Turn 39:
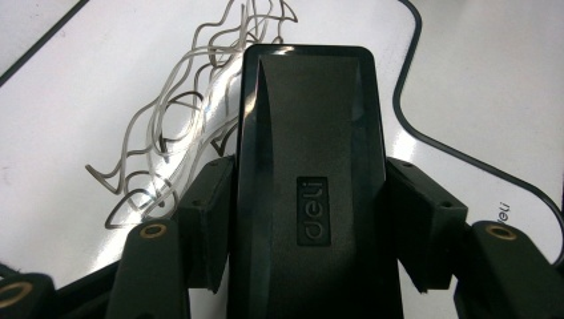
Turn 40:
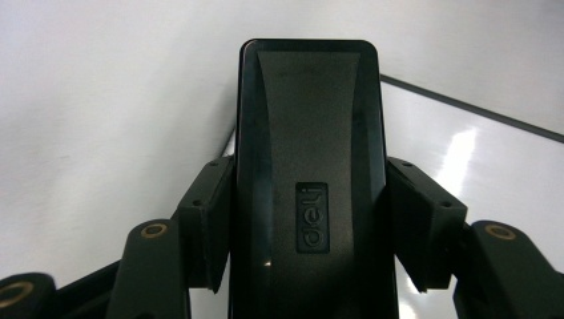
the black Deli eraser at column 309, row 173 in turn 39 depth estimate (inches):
3.2
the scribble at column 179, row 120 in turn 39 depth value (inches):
4.9
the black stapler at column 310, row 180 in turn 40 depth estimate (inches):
3.1
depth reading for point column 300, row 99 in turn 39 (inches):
3.5
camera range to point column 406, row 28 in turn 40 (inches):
5.4
